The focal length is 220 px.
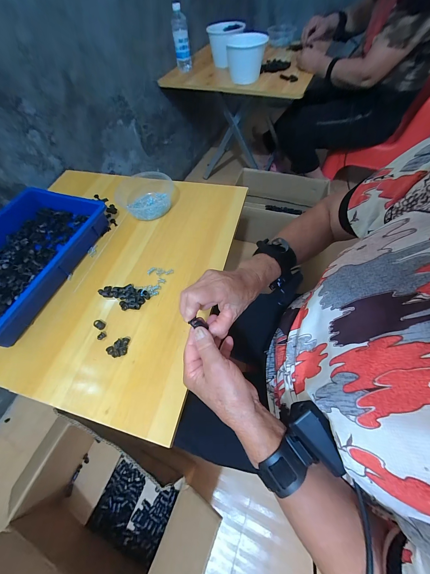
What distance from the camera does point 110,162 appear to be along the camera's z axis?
0.950 metres

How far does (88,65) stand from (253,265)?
3.437 feet

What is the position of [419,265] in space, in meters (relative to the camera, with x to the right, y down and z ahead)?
(0.164, -0.017, 0.179)

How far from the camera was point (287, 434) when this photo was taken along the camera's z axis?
0.807 ft

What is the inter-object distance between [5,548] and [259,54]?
5.491 ft

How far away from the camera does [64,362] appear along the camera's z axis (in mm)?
401

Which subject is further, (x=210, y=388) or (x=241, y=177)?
(x=241, y=177)

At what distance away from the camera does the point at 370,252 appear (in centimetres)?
22.1

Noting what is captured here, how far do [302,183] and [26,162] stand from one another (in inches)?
43.70

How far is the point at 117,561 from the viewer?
581mm

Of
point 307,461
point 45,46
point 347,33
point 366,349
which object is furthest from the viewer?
point 347,33

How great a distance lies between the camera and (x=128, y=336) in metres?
0.413

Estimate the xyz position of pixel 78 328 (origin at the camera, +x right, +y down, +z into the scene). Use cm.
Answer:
(-26.3, 8.1, 43.1)

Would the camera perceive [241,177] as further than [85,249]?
Yes

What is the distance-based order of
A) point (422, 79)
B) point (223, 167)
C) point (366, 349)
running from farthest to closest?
point (223, 167) → point (422, 79) → point (366, 349)

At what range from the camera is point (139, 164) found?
1.081 meters

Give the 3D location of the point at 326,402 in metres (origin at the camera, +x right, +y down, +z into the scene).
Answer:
(0.109, 0.112, 0.217)

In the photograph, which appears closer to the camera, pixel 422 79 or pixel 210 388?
pixel 210 388

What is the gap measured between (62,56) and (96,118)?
17.0 cm

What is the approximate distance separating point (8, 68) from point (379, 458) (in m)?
1.073

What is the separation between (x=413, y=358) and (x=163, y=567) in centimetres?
66.3

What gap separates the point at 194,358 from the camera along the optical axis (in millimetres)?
278

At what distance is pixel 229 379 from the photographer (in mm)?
244
